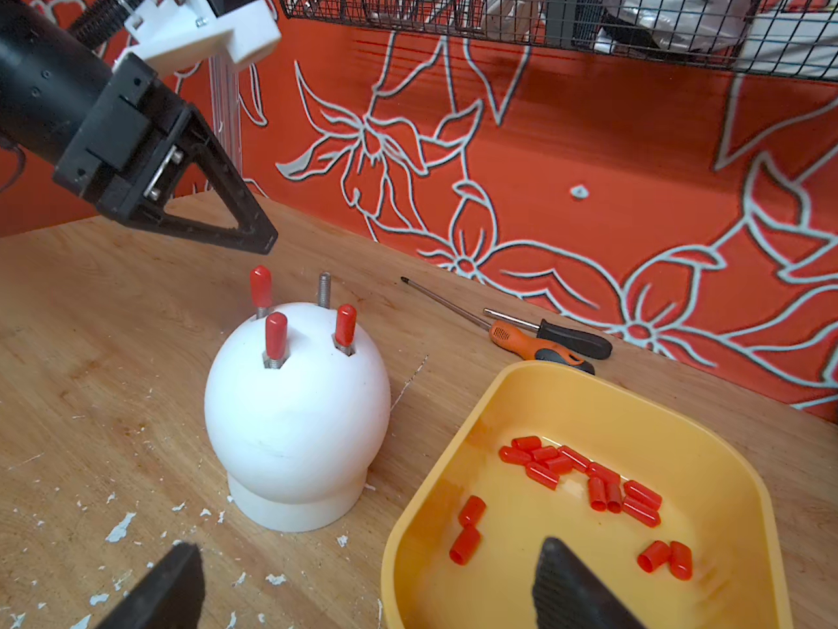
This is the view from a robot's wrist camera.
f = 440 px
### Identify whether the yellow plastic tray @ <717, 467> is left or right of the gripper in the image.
right

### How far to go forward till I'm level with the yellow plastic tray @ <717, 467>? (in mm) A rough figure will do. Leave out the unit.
156

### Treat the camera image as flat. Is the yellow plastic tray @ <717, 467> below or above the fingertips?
above

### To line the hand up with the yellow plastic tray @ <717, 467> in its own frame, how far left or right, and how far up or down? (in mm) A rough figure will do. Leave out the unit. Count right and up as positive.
[229, -126]

